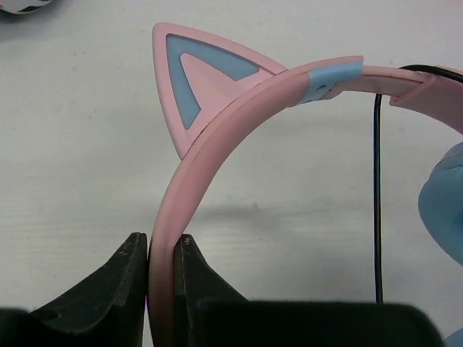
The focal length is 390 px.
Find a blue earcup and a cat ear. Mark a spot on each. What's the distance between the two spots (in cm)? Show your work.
Blue earcup: pixel (456, 196), depth: about 15.4 cm
Cat ear: pixel (205, 71), depth: about 14.2 cm
Offset across the image: about 11.1 cm
Depth offset = 15.4 - 14.2 = 1.2 cm
Distance = sqrt(offset across the image^2 + depth offset^2) = sqrt(11.1^2 + 1.2^2) = 11.2 cm
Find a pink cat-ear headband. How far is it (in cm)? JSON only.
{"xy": [220, 88], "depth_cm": 14.1}
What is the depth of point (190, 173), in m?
0.129
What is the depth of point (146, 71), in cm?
31.6
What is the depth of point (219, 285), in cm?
9.2
